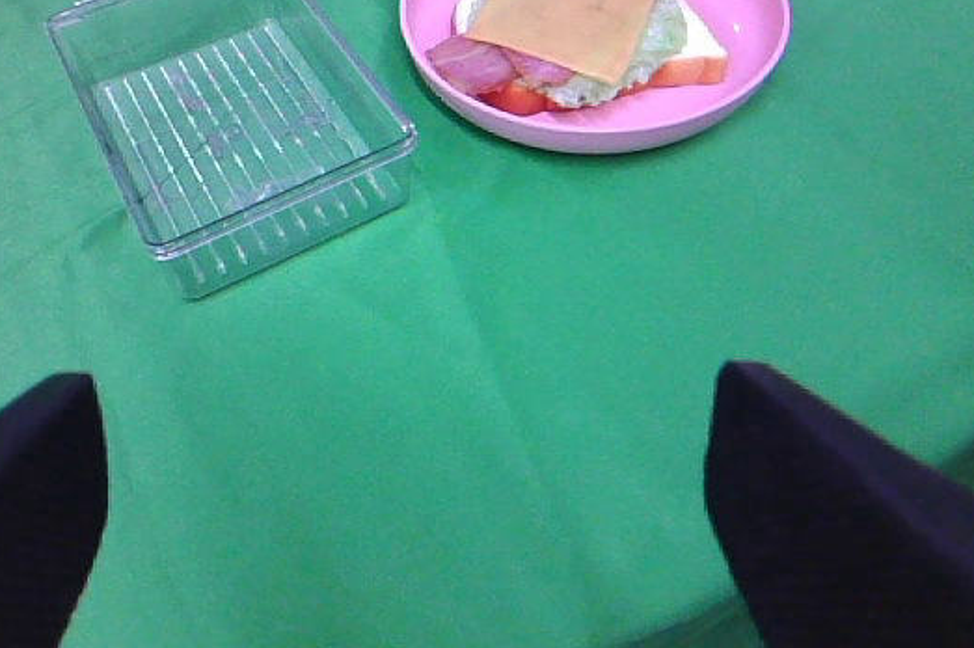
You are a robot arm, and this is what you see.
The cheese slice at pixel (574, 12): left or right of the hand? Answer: right
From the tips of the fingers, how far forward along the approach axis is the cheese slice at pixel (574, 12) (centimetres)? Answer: 39.9 cm
